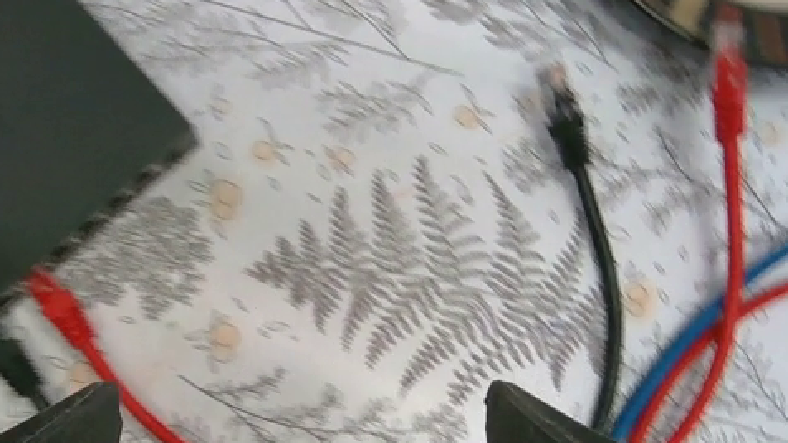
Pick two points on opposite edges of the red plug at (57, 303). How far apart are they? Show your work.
Actual size ≈ 3.4 cm
Opposite edges: (32, 275), (91, 342)
Size in the image = √((91 − 32)² + (342 − 275)²) = 89 px
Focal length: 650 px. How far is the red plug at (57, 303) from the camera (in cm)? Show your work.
Depth = focal length × actual size / size in the image = 650 × 3.4 / 89 = 24.8 cm
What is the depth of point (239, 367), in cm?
27.2
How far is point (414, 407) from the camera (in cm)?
27.4
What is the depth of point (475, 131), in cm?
28.0
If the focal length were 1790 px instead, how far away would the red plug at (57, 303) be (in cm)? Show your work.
Depth = focal length × actual size / size in the image = 1790 × 3.4 / 89 = 68.4 cm
